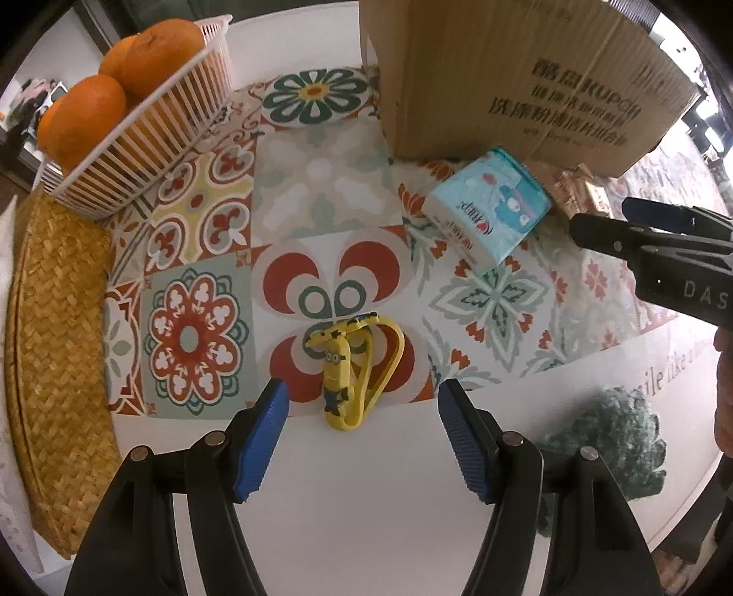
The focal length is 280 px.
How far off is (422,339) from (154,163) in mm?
240

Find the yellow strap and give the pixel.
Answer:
(353,367)

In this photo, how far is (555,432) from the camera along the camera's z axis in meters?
0.135

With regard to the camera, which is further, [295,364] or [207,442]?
[295,364]

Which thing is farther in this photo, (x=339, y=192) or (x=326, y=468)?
(x=339, y=192)

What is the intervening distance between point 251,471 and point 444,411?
7.9cm

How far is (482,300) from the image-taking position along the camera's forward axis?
5.94 inches

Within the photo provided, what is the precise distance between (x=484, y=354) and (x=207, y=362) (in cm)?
16.0

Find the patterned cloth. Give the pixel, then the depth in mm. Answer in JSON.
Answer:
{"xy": [321, 184], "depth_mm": 167}

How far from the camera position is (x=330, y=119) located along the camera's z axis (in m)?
0.179

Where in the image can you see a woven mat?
[55, 344]

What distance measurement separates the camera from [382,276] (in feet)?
0.507

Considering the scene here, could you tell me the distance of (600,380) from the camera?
0.139 metres

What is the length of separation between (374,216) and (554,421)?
170mm

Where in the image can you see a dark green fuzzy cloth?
[609,440]

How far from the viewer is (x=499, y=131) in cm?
13.3

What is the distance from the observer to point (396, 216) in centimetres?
16.1

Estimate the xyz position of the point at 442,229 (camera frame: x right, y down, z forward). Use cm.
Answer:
(4.5, -4.6, 15.0)

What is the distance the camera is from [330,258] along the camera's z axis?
0.515 feet

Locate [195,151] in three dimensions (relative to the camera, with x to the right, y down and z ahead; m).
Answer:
(-0.143, -0.137, 0.179)

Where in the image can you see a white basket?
(138,151)

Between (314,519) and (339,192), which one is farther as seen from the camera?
(339,192)
